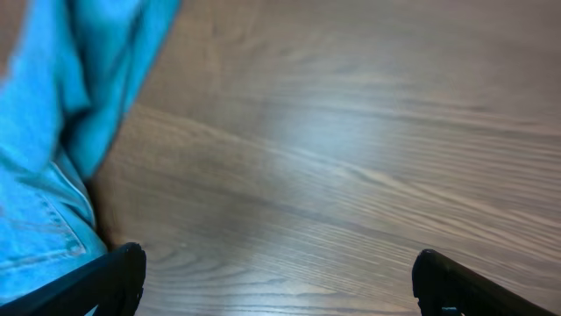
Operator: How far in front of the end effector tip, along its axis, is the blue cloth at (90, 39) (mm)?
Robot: 261
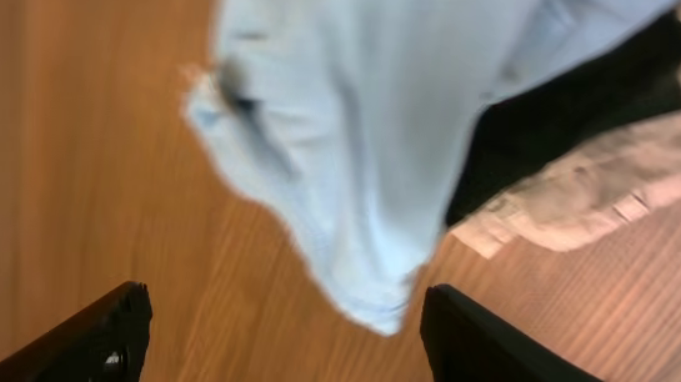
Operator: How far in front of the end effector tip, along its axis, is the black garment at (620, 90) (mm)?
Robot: 183
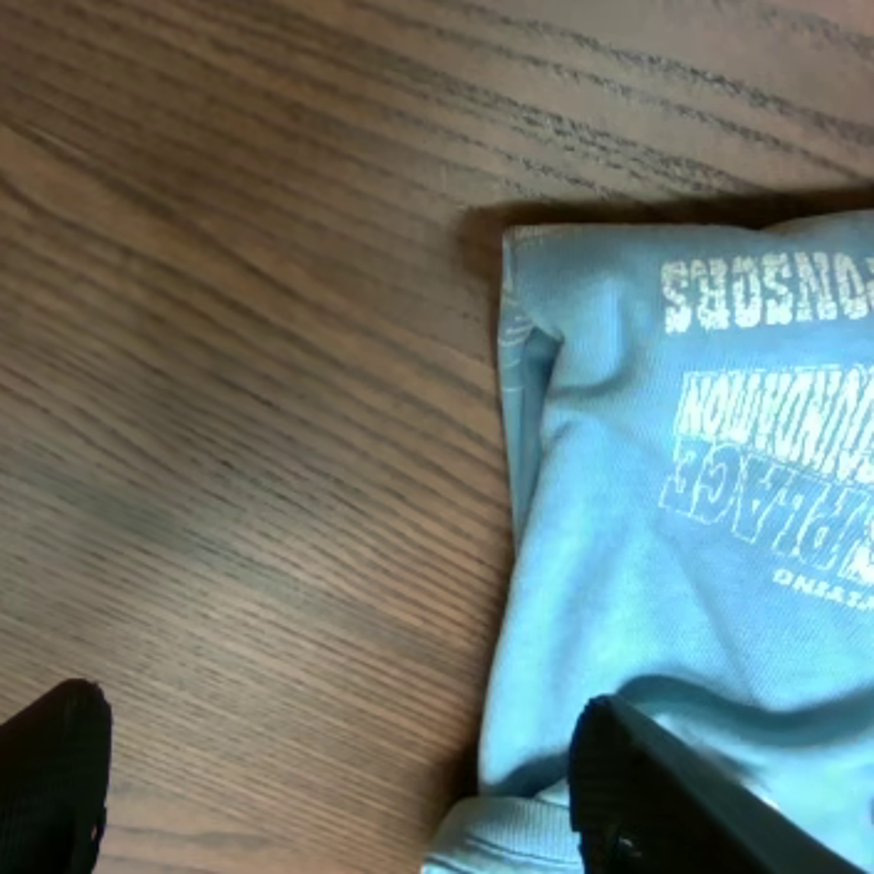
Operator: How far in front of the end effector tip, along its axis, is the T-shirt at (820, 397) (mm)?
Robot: 60
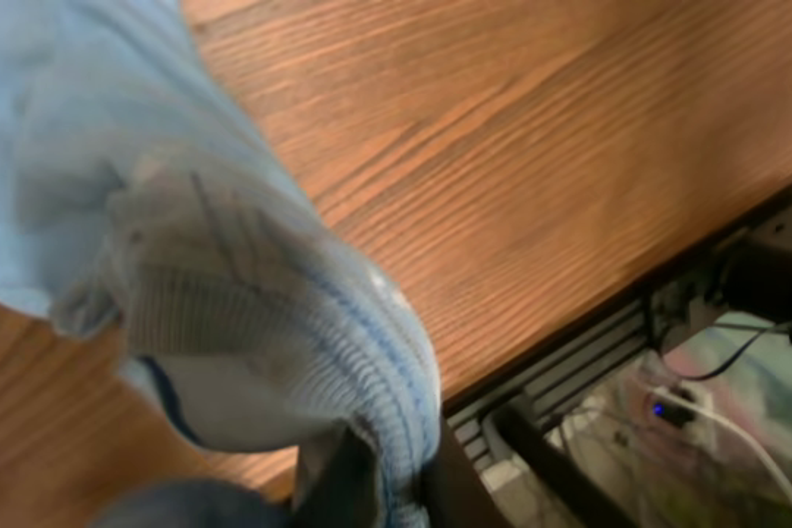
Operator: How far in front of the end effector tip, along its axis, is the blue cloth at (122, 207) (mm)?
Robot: 143
